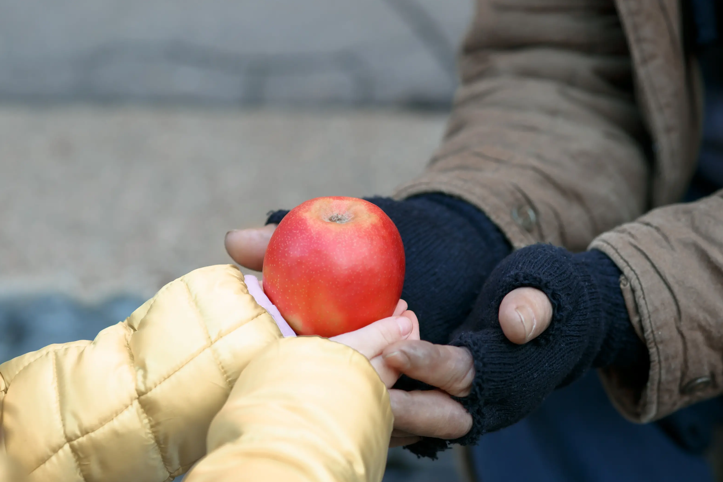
**I'd like to know the width of the red apple. Give it in cm. Leave out the unit.**
7.7

**How far away does the red apple sit from the point where this was shot, in cm? Leave out the unit.**
50.4

